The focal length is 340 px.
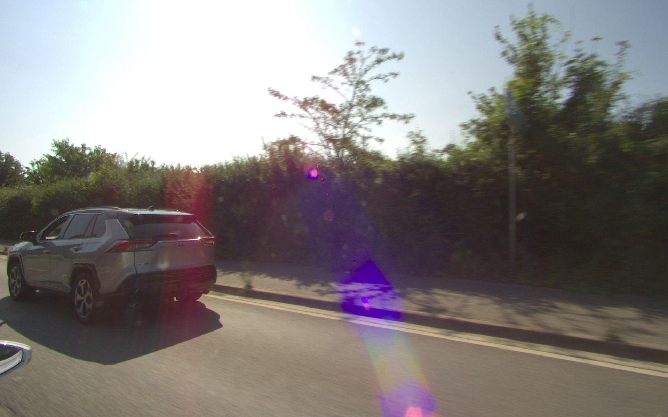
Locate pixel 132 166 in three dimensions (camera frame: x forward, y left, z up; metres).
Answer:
(17.21, 10.16, 2.34)

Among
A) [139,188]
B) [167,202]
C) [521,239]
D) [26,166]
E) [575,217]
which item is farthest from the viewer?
[26,166]

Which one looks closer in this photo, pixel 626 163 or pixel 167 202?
pixel 626 163

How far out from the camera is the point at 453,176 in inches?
309

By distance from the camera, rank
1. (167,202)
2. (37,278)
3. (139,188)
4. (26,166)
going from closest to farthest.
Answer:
1. (37,278)
2. (167,202)
3. (139,188)
4. (26,166)

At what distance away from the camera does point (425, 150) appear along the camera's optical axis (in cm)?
825

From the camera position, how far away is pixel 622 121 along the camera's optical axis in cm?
610

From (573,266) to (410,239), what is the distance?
3.27m

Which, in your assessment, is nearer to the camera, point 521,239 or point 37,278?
point 37,278

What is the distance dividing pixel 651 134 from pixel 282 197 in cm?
827

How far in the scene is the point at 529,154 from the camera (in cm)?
703

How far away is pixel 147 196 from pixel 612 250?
1425 cm

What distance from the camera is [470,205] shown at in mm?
7540

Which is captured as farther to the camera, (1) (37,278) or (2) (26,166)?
(2) (26,166)

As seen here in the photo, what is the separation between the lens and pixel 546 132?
6820mm

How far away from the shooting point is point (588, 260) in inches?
256

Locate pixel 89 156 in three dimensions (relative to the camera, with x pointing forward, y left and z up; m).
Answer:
(24.40, 17.47, 4.02)

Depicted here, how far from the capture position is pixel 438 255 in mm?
7478

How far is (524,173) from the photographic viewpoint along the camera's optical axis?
6684mm

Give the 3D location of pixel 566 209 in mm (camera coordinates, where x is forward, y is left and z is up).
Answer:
(6585, -4479, 101)

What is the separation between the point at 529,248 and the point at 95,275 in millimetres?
7837

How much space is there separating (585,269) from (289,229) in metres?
7.13

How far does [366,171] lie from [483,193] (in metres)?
3.02
